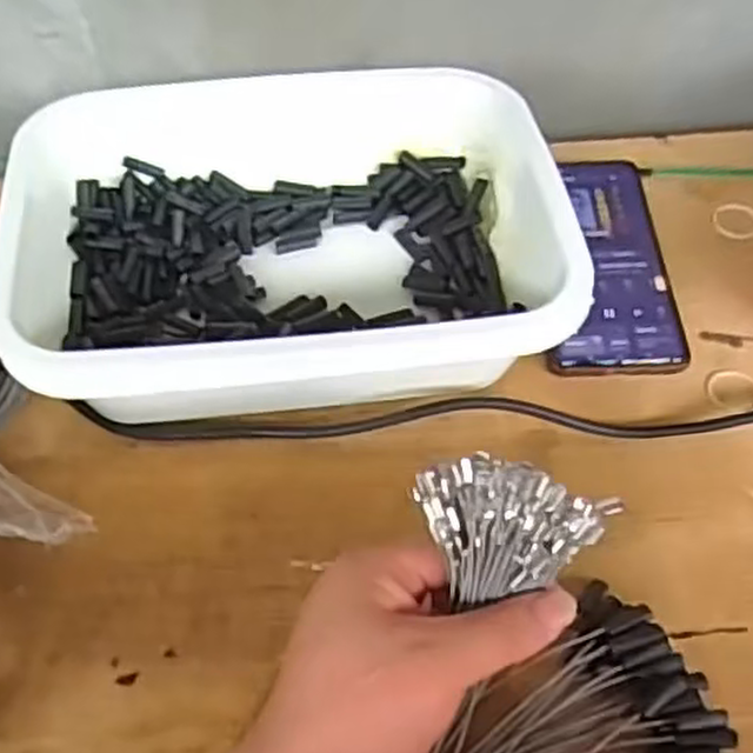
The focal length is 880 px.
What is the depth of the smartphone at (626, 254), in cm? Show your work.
Edge pixels: (619, 160), (619, 373)
Actual size parallel to the image plane ~ 12.7 cm
Apparent size = 373 - 160 = 213 px
Distance from the camera = focal length * actual size / apparent size = 880 * 12.7 / 213 = 52.5 cm
